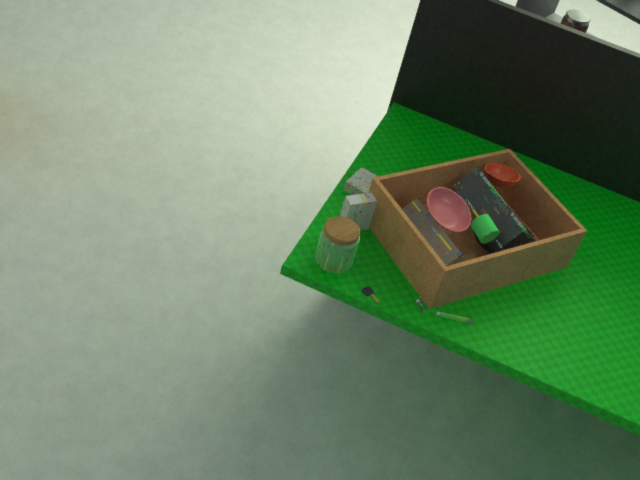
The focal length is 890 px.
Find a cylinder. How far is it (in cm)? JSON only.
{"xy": [484, 228], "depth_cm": 198.2}
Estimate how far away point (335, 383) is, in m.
2.672
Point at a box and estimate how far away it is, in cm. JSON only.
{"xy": [494, 207], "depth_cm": 203.9}
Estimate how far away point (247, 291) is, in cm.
286.7
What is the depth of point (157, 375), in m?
2.571
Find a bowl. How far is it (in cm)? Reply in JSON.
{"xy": [501, 175], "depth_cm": 215.1}
